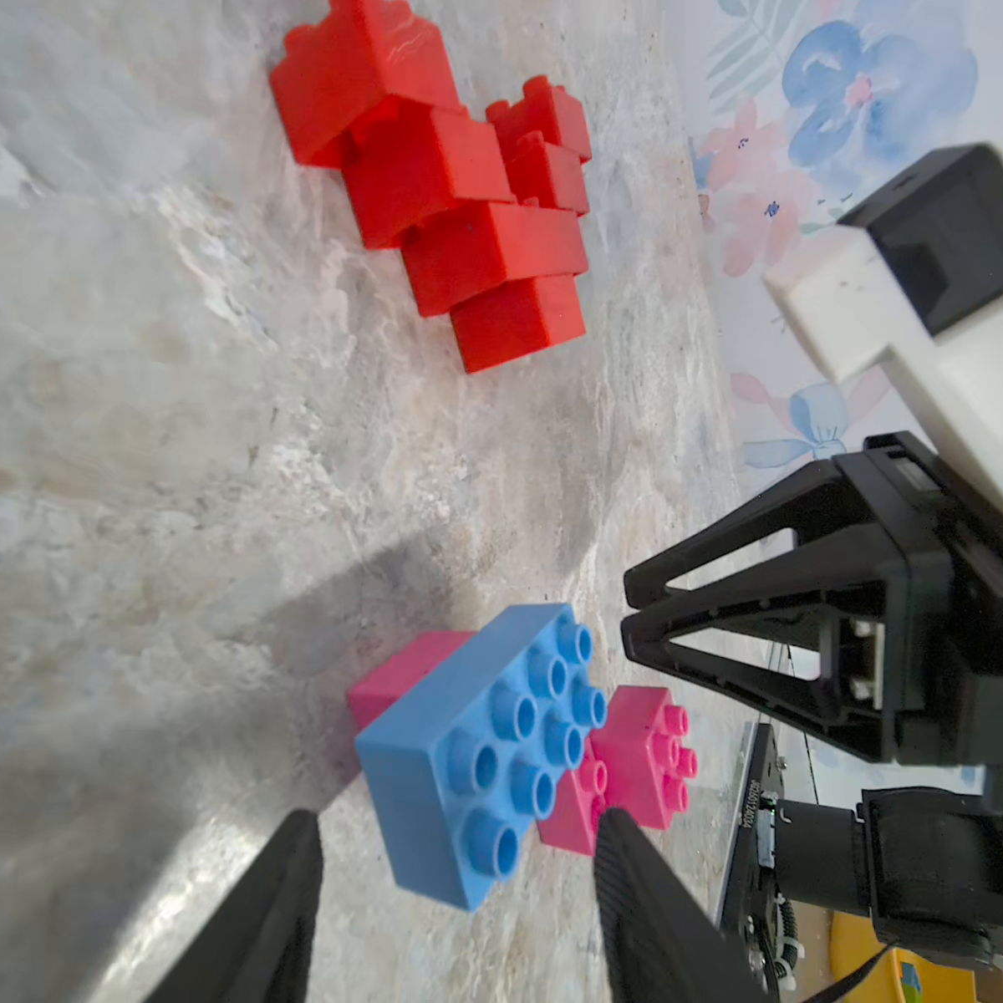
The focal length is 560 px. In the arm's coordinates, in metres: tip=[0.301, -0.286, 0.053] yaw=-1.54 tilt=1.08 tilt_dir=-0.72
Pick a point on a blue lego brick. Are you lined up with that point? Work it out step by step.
Blue lego brick: at (479, 757)
Spot straight below the gripper: (461, 828)
Gap right in the picture ≈ 0.003 m
Gap up in the picture ≈ 0.010 m
Picture right, in the arm's axes = (cos(yaw), sin(yaw)) = (cos(-1.54), sin(-1.54)) = (0.031, -1.000)
Picture up, in the arm's axes = (-sin(yaw), cos(yaw)) = (1.000, 0.031)
Move = gap right × picture right + gap up × picture up = 0.003 × (0.031, -1.000) + 0.010 × (1.000, 0.031) = (0.010, -0.003) m
Goal = tip + move = (0.301, -0.286) + (0.010, -0.003) = (0.311, -0.289) m
Distance to move = √(0.010² + (-0.003)²) = 0.010 m
Lined up (within 0.02 m)? 0.010 < 0.02, so yes
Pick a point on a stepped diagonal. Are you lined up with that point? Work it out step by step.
Stepped diagonal: at (450, 201)
Spot straight below the gripper: (461, 828)
Gap right in the picture ≈ 0.007 m
Gap up in the picture ≈ 0.126 m
Picture right, in the arm's axes = (cos(yaw), sin(yaw)) = (cos(-1.54), sin(-1.54)) = (0.031, -1.000)
Picture up, in the arm's axes = (-sin(yaw), cos(yaw)) = (1.000, 0.031)
Move = gap right × picture right + gap up × picture up = 0.007 × (0.031, -1.000) + 0.126 × (1.000, 0.031) = (0.126, -0.003) m
Goal = tip + move = (0.301, -0.286) + (0.126, -0.003) = (0.427, -0.289) m
Distance to move = √(0.126² + (-0.003)²) = 0.126 m
Lined up (within 0.02 m)? 0.126 ≥ 0.02, so no
